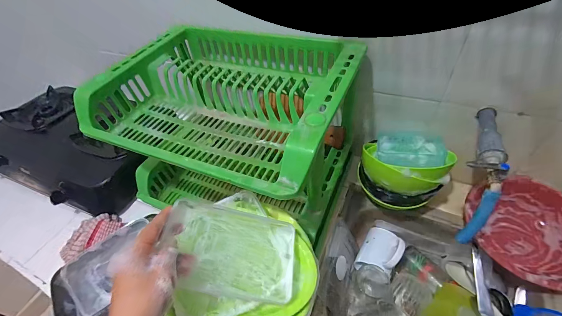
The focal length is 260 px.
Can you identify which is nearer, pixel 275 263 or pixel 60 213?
pixel 275 263

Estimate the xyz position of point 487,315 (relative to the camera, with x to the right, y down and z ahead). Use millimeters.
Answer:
(400, 304, 509)

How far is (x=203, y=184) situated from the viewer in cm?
73.7

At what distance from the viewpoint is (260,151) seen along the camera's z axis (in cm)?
47.0

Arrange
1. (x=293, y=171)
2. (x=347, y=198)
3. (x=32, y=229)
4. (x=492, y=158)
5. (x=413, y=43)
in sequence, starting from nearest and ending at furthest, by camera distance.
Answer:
(x=293, y=171)
(x=492, y=158)
(x=413, y=43)
(x=347, y=198)
(x=32, y=229)

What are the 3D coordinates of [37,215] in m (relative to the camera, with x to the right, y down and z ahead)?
(-1.057, 0.251, 1.144)

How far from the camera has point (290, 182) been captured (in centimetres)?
35.4

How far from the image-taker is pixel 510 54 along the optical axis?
451mm

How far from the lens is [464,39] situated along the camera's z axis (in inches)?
18.31

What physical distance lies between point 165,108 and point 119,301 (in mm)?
430

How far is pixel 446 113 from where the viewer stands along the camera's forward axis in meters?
0.553

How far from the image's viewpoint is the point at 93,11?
1.223 metres

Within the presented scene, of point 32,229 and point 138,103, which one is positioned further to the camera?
point 32,229

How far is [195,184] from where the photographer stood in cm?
74.1

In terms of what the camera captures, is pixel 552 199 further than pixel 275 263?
Yes

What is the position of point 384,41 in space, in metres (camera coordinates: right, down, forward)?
(0.207, -0.235, 0.529)

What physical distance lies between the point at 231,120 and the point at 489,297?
2.057ft

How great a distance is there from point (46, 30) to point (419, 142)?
51.99 inches

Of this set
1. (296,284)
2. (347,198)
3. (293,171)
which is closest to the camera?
(293,171)

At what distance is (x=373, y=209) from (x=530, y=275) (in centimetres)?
30.2

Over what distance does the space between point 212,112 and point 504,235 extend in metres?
0.690

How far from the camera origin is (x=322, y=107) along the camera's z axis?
0.391 meters

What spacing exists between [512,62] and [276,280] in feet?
1.764
